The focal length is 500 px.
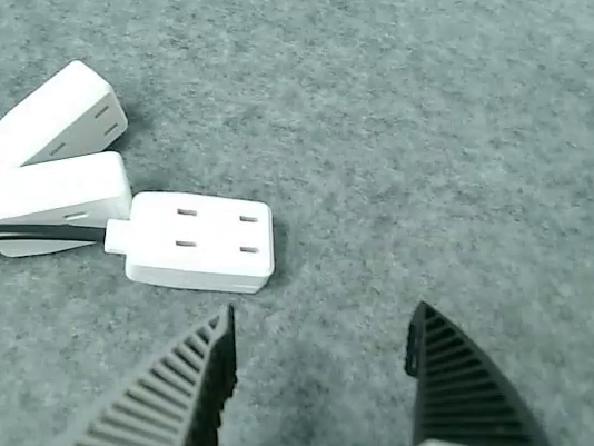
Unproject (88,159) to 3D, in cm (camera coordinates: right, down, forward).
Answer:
(-7.7, -2.3, 18.4)

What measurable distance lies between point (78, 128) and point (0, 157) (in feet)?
0.096

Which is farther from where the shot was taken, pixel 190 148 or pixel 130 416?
pixel 190 148

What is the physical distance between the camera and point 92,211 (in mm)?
182

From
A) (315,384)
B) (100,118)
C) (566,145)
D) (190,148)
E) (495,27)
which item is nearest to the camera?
(315,384)

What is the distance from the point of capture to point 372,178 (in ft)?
0.735

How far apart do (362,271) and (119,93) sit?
0.140 meters

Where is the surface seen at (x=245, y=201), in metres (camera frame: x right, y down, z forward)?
(-0.019, -0.008, 0.188)

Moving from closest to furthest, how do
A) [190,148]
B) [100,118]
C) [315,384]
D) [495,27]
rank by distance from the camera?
1. [315,384]
2. [100,118]
3. [190,148]
4. [495,27]

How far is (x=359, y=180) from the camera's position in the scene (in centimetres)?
22.3

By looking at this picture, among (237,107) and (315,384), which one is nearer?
(315,384)

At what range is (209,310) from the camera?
18.8cm

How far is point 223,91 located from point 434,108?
0.104 metres

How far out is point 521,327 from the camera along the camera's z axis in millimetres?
196

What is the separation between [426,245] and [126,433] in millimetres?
153

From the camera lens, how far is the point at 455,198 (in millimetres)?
224

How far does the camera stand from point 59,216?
0.178 metres

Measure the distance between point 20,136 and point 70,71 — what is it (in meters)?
0.032

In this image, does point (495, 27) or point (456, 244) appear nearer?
point (456, 244)

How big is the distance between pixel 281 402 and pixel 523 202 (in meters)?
0.139

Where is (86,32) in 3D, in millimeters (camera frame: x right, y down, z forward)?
(-106, -96, 255)

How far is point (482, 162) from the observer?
0.237 m

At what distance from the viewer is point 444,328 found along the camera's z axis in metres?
0.117
